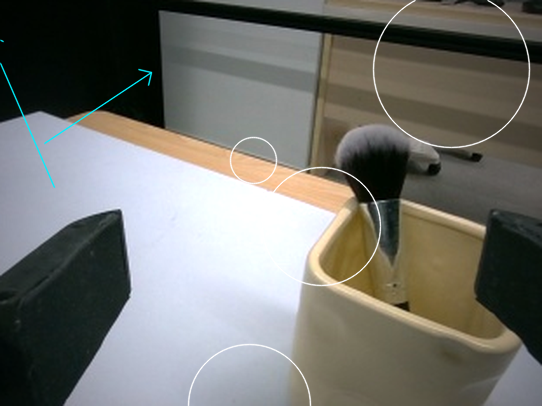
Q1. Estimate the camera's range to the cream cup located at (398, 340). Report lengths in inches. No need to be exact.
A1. Roughly 5 in

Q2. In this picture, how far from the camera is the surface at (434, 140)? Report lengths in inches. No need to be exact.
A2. Roughly 53 in

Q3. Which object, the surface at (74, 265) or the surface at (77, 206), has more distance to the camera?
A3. The surface at (77, 206)

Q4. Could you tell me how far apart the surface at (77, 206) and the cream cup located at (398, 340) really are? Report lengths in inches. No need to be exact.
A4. Roughly 13 in

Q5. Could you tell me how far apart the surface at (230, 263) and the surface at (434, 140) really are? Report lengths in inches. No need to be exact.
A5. Roughly 48 in

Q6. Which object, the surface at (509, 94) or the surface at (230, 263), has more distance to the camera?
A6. The surface at (509, 94)

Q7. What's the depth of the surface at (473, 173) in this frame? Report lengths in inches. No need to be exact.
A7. Roughly 74 in

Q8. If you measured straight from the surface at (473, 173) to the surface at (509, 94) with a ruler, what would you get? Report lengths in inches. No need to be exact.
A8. Roughly 31 in

